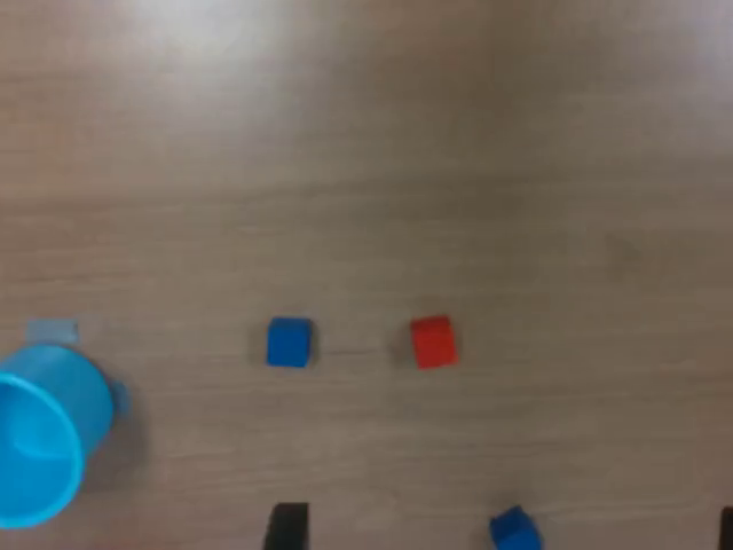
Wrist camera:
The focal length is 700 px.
[request] Tell me the width of the cube located at 289,332 in the real world.
[reply] 2.6 cm
[request] From where this photo was taken, how far away is the cup located at 57,407?
[reply] 40.4 cm
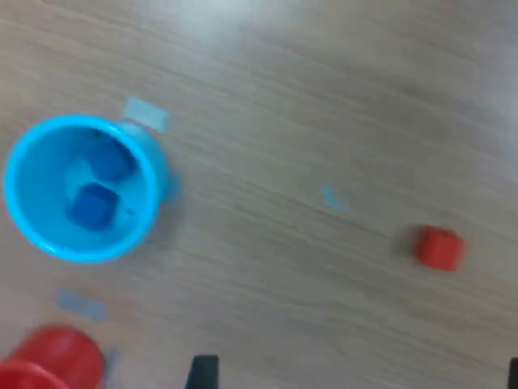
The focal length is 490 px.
[request] From where this photo was taken, how far away is the cube located at 94,204?
[reply] 37.5 cm
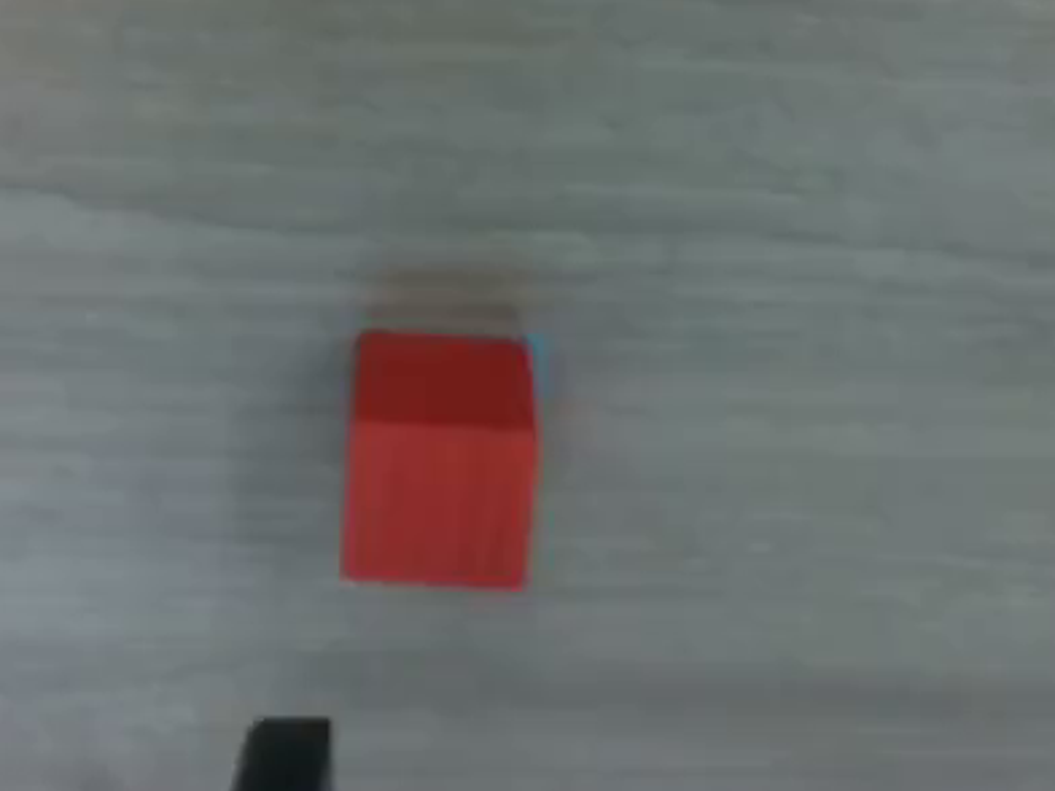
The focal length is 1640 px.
[request] From where this photo was taken, how far away is the cube located at 442,426?
[reply] 21.4 cm
